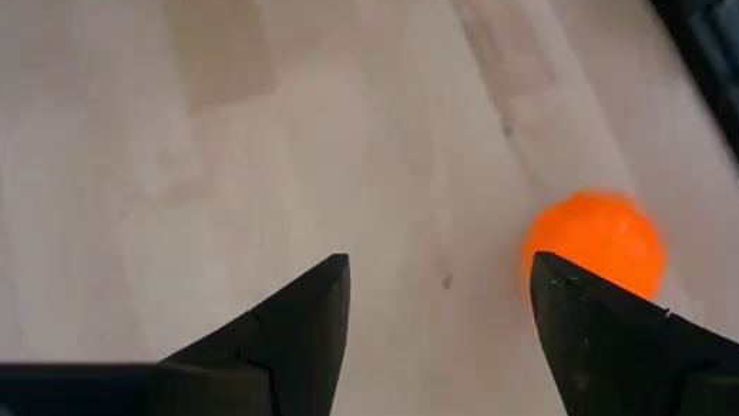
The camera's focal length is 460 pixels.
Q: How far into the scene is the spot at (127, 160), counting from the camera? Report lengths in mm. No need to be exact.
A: 221 mm
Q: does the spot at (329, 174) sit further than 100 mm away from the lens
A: yep
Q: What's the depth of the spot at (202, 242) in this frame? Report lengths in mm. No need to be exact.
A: 211 mm
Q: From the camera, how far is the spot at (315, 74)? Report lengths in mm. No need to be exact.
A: 224 mm
